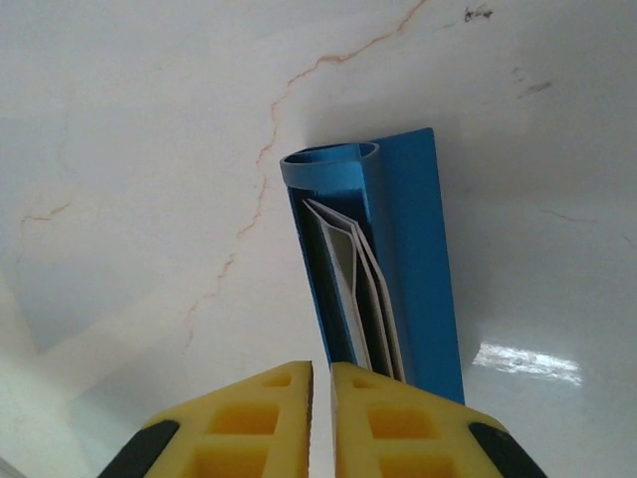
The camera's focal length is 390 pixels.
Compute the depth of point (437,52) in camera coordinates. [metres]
0.104 metres.
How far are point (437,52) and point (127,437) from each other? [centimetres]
35.5 centimetres.
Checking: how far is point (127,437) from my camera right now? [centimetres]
31.8 centimetres.
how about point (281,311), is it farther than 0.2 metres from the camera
No.
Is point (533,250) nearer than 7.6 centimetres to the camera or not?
No.
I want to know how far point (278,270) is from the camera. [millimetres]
163 millimetres.
